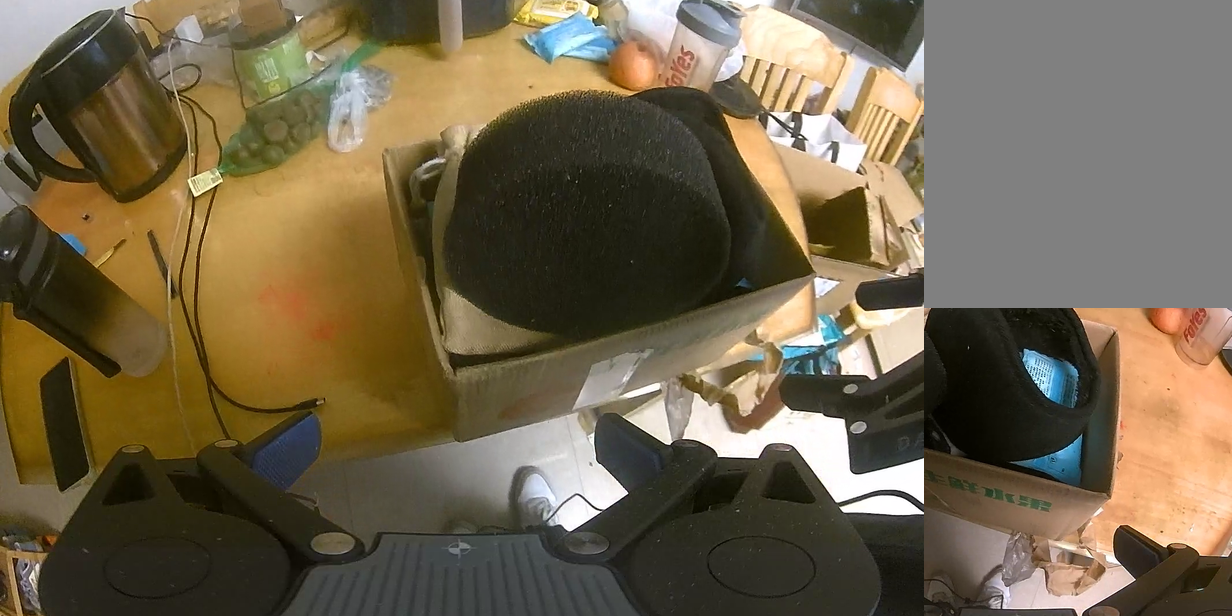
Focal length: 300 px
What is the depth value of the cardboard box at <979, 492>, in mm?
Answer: 216 millimeters
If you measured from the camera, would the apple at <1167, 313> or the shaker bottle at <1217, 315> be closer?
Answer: The shaker bottle
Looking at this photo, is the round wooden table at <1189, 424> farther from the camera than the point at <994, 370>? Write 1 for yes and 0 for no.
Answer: 1
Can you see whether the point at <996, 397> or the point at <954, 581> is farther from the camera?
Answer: The point at <954, 581>
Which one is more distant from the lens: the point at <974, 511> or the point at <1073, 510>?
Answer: The point at <974, 511>
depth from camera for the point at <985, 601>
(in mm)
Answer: 835 millimeters
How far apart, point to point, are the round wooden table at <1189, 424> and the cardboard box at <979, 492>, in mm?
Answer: 336 millimeters
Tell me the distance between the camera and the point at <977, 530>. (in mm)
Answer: 983 millimeters
